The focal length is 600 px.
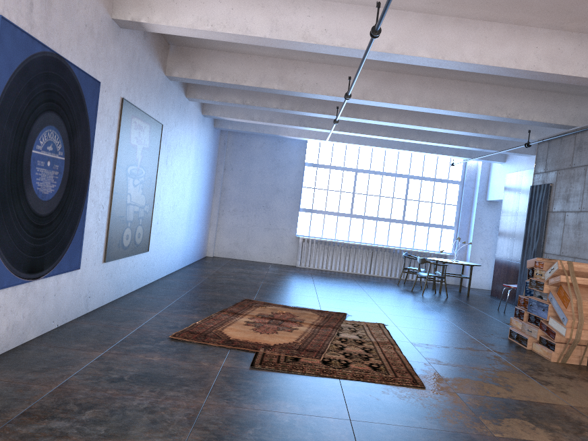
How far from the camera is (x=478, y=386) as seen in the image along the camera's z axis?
19.3 ft

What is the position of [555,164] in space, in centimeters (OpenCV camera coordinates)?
(439, -94, 996)

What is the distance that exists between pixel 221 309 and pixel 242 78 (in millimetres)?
3773

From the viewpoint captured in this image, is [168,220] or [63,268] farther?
[168,220]

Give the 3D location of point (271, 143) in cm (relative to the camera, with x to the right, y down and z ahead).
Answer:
(-65, -219, 1715)

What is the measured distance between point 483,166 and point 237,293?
9.42 metres

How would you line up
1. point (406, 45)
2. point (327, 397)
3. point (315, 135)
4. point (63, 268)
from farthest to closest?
point (315, 135) > point (406, 45) > point (63, 268) > point (327, 397)

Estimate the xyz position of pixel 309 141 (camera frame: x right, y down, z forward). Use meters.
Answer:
(0.44, -2.26, 17.27)

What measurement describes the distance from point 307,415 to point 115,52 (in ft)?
16.3

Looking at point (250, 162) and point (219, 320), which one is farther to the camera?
point (250, 162)

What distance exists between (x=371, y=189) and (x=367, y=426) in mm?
13251

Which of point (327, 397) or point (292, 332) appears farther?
point (292, 332)

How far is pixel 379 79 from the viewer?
32.0 ft

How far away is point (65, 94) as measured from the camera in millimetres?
5840

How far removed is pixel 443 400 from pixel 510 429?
71 cm

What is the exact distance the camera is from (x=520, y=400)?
18.2 feet

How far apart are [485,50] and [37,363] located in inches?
225

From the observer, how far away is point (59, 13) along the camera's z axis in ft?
18.1

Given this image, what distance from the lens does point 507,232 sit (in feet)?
48.1

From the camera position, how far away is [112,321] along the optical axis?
22.8 ft

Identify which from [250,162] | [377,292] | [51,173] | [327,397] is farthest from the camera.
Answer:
[250,162]

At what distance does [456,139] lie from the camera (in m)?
13.6

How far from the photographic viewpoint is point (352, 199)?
680 inches
